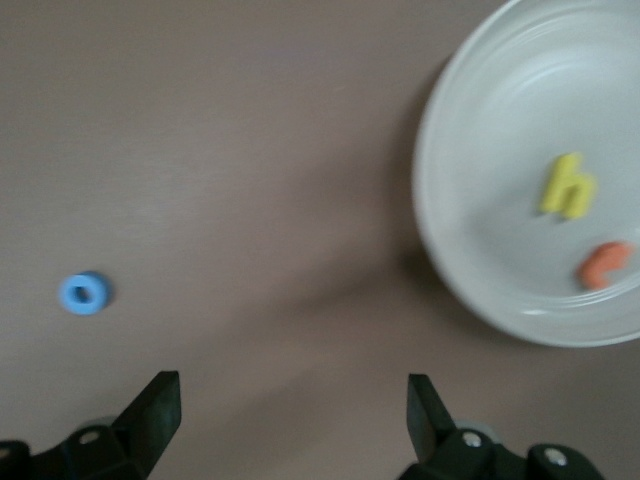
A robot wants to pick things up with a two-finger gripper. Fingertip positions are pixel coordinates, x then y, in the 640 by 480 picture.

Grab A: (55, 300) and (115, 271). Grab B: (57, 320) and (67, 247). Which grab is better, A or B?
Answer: A

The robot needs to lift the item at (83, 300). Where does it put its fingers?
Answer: [[68, 258], [111, 322]]

